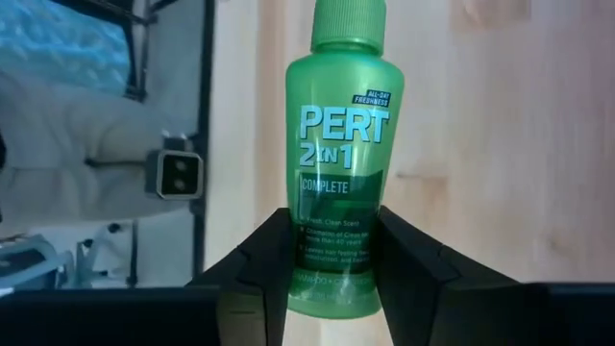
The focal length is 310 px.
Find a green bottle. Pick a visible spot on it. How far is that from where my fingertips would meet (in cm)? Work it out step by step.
Where the fingertips would meet: at (335, 225), depth ≈ 10.9 cm
Green bottle: at (344, 85), depth ≈ 8.7 cm
Forward = object depth - fingertip depth = 8.7 - 10.9 = -2.2 cm
Right of the fingertips ≈ 0.0 cm
Down from the fingertips ≈ -4.3 cm
Total distance = √(forward² + right² + down²) = √((-2.2)² + 0.0² + (-4.3)²) = 4.8 cm
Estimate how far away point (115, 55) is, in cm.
196.5
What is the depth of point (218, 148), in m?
0.317
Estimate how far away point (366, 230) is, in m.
0.093
